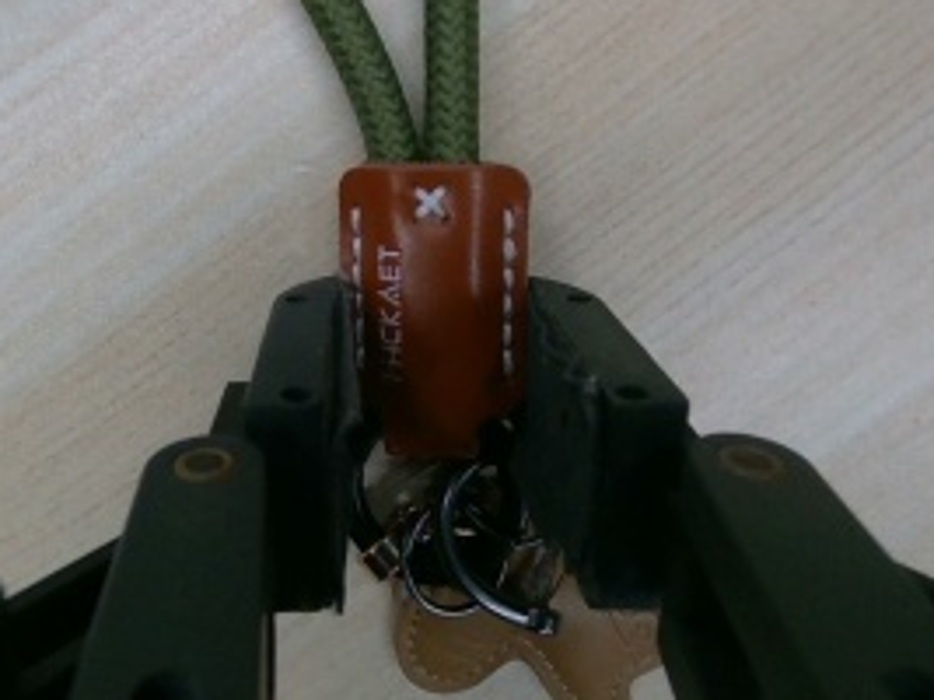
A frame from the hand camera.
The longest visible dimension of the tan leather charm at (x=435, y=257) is 35 millimetres.
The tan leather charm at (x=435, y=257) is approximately 20 millimetres in width.
